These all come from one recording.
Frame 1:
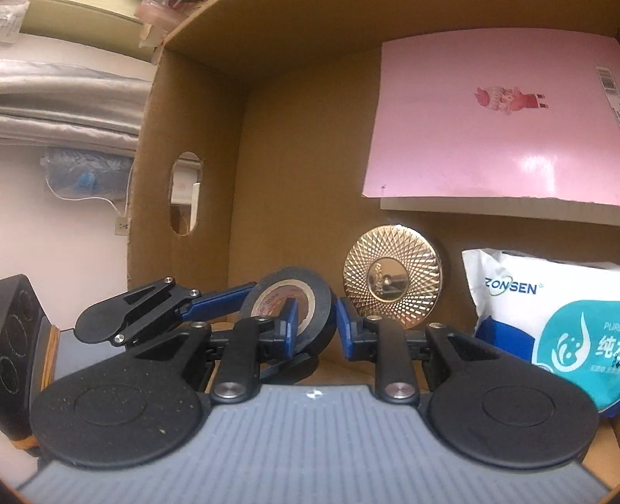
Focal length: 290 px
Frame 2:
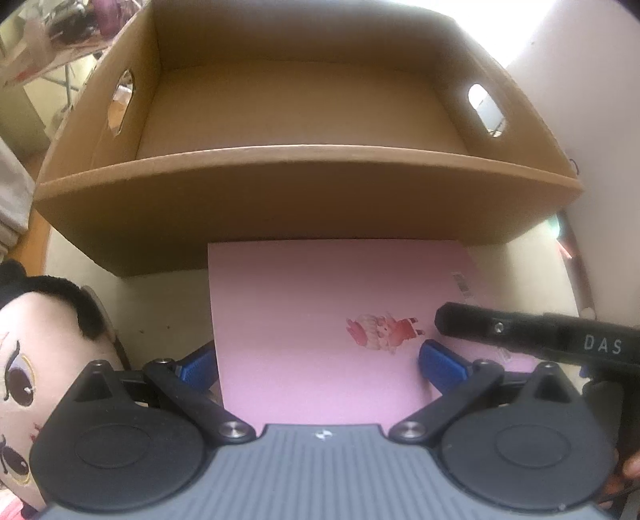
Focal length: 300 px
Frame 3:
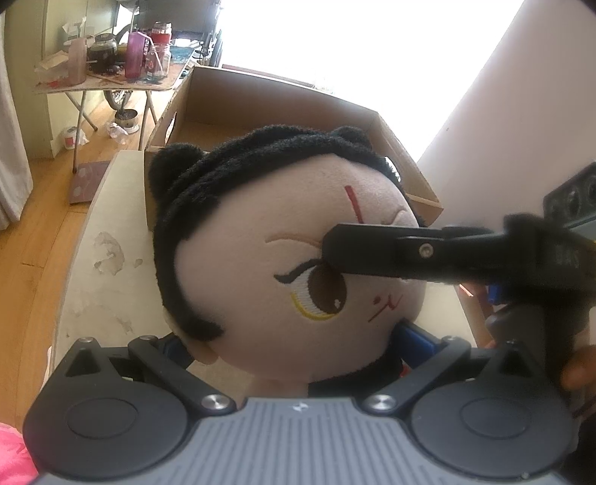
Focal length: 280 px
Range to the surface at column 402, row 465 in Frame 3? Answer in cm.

3.8 centimeters

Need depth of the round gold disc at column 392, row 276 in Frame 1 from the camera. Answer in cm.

14.5 centimeters

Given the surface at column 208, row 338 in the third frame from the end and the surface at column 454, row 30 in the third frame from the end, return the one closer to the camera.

the surface at column 208, row 338 in the third frame from the end

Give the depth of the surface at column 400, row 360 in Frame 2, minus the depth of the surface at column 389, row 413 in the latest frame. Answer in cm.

9.0 centimeters

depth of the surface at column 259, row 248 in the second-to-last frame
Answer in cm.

15.5 centimeters

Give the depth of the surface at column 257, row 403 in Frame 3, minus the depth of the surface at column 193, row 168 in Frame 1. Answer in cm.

-20.0 centimeters

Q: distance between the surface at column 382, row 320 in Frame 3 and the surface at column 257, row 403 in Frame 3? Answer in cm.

7.7 centimeters

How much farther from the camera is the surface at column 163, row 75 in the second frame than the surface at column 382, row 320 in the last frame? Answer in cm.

13.2 centimeters

